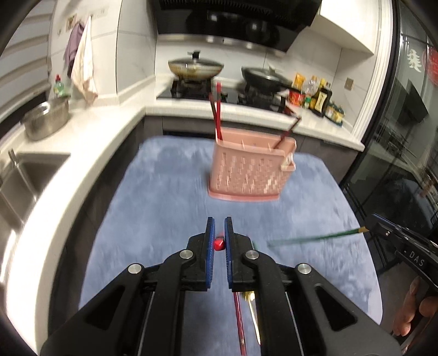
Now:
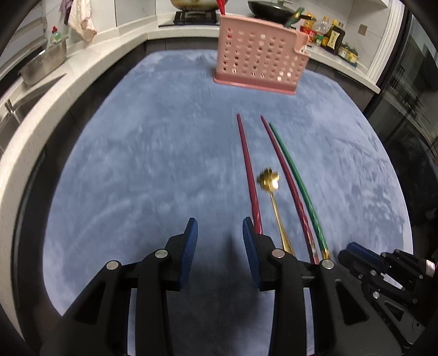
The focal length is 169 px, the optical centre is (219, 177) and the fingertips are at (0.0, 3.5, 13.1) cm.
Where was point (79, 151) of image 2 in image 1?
[100, 257]
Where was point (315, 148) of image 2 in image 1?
[288, 258]
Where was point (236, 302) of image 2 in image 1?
out of view
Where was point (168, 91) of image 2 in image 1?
[169, 206]
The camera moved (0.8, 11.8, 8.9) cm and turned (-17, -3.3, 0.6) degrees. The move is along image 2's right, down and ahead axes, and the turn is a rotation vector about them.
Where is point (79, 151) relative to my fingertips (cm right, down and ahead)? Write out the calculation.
Match in image 1: (100, 257)
Lens distortion: too large to triangulate
Depth by eye ≈ 19.7 cm
Right of the camera ≈ -22.3 cm
Down from the camera ≈ -4.2 cm
From the fingertips = (right, down, depth) - fingertips = (-22.3, -4.2, 19.7) - (0.0, 3.5, 13.1) = (-22.3, -7.7, 6.6) cm
Between the fingers? no
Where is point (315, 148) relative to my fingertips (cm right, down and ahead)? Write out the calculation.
Match in image 1: (288, 258)
Lens distortion: too large to triangulate
Depth by eye ≈ 24.0 cm
Right of the camera ≈ 15.6 cm
Down from the camera ≈ -4.7 cm
From the fingertips = (right, down, depth) - fingertips = (15.6, -4.7, 24.0) - (0.0, 3.5, 13.1) = (15.6, -8.2, 10.9) cm
Between the fingers? no
